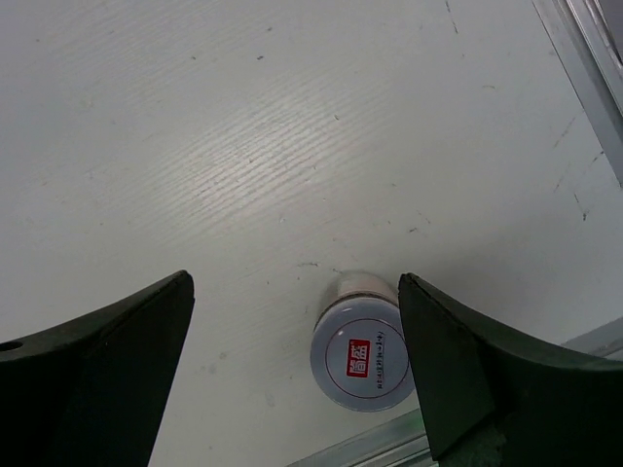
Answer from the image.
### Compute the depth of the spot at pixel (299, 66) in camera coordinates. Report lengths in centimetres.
28.6

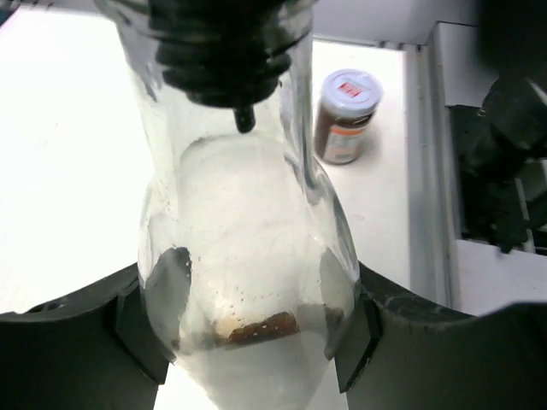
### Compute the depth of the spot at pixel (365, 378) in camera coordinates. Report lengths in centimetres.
8.0

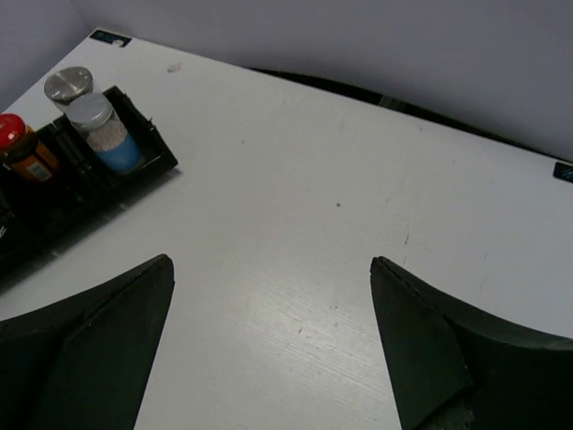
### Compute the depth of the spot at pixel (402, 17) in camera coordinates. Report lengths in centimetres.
54.3

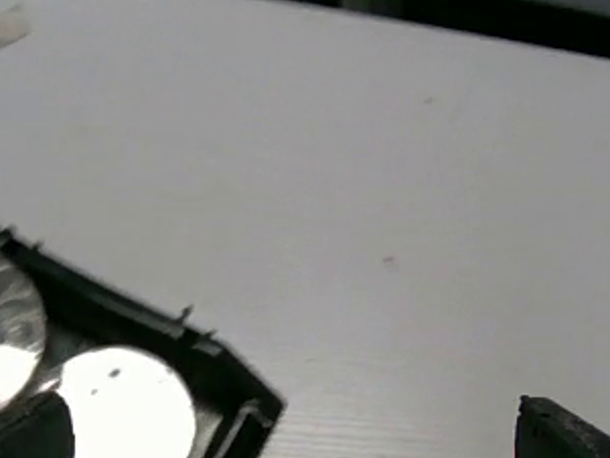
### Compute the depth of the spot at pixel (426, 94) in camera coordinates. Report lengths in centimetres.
52.3

